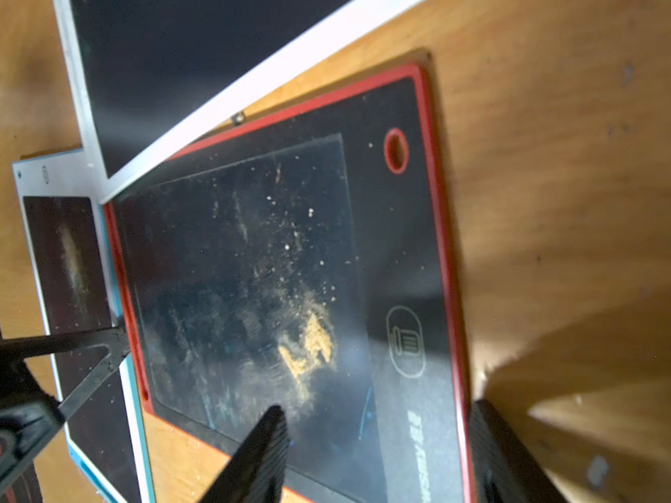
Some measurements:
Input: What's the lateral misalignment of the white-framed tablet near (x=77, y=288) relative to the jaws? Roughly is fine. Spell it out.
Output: two hundred seventeen millimetres to the left
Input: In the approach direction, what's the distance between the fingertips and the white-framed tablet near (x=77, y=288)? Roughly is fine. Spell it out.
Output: one hundred forty-six millimetres
